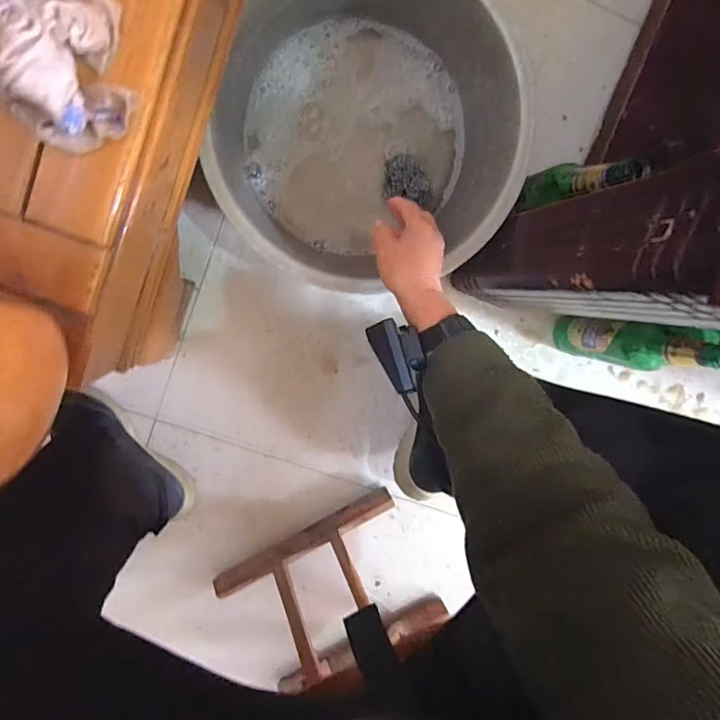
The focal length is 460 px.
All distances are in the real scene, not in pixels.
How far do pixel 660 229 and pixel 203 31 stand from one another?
398 mm

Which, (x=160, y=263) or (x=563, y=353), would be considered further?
(x=563, y=353)

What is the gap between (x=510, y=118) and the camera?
2.009ft

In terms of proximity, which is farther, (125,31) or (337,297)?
(337,297)

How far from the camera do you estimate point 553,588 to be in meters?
0.314

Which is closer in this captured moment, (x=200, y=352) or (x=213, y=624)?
(x=200, y=352)

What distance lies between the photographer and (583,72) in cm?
72.0

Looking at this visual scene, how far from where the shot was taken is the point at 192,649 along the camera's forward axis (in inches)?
30.37

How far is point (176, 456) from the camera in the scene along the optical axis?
2.322 ft

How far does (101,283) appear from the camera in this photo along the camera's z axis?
0.337 meters

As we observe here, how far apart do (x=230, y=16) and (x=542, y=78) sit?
509 millimetres

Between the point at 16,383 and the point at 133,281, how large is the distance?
0.232 meters

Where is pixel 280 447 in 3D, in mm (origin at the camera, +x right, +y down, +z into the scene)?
(-137, 142, 745)

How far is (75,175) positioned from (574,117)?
2.371 ft

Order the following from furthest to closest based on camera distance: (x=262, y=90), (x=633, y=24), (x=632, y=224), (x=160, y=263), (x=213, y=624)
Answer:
(x=213, y=624), (x=633, y=24), (x=262, y=90), (x=160, y=263), (x=632, y=224)

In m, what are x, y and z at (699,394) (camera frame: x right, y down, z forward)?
(0.587, 0.061, 0.890)

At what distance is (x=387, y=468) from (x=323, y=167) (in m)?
0.482

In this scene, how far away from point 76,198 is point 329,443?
0.539 metres

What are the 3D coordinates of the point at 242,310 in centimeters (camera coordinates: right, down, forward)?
(-18.9, -7.7, 70.1)

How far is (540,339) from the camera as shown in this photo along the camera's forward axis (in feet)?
2.636

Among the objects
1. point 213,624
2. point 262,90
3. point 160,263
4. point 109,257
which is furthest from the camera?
point 213,624

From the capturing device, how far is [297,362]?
0.732 meters

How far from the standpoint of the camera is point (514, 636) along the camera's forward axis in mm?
322
